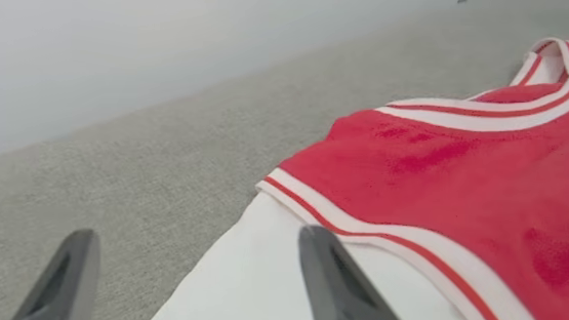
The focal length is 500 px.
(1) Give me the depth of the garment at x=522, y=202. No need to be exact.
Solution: 8 in.
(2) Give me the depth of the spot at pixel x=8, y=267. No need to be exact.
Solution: 9 in.
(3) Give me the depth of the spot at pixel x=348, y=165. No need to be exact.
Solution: 11 in.
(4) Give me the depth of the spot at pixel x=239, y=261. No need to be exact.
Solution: 9 in.
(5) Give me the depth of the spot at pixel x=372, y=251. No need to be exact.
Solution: 9 in.
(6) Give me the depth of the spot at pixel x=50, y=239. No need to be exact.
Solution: 10 in.
